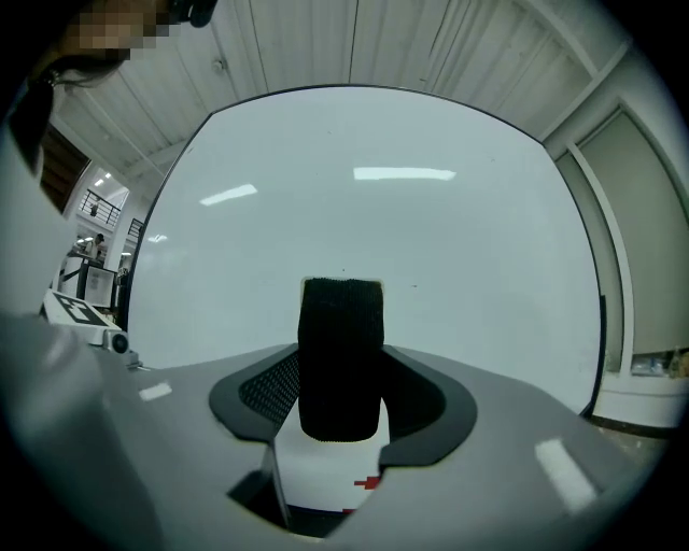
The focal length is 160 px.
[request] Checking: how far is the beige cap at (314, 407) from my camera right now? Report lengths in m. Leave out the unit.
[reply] beige cap not found
